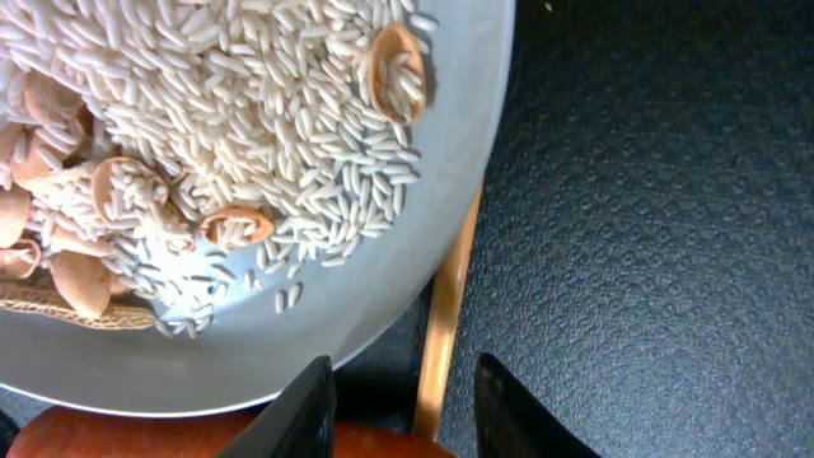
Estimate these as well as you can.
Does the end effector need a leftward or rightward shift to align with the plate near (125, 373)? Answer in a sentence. Pretty sure it's left.
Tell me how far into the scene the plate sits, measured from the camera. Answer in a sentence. The camera is 11.3 centimeters from the plate.
